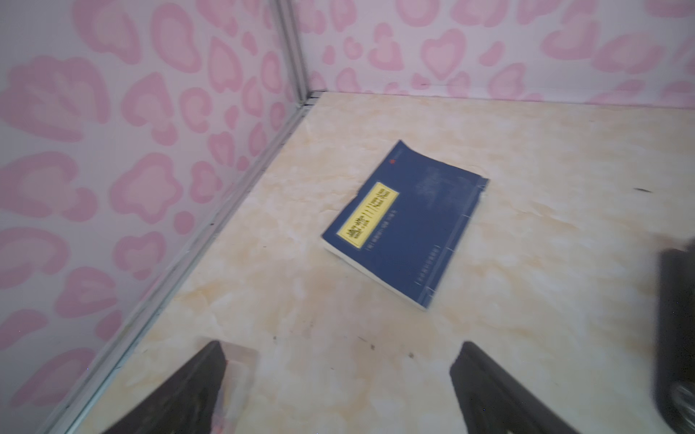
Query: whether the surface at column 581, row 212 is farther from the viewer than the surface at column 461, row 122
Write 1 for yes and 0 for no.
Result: 0
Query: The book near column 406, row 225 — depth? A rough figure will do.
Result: It's about 11 inches away.
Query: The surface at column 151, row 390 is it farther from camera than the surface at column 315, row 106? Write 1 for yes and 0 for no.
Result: 0
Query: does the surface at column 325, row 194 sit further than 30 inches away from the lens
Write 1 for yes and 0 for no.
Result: 0
